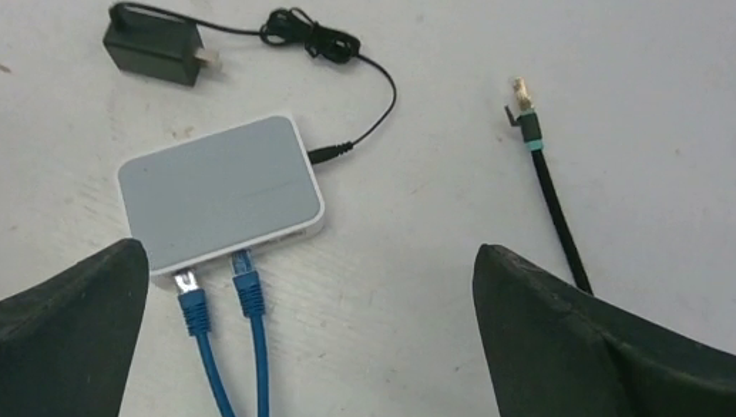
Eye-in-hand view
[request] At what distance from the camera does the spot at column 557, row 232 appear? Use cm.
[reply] The camera is 35.6 centimetres from the spot at column 557, row 232.
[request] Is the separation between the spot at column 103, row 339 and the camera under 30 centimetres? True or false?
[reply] true
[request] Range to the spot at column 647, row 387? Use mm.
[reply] Roughly 76 millimetres from the viewpoint.
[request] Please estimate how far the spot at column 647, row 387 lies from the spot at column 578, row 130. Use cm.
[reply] Just about 32.3 centimetres.
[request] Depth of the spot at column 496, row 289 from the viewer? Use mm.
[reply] 135 millimetres.
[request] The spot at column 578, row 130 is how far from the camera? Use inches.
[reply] Maybe 14.9 inches.
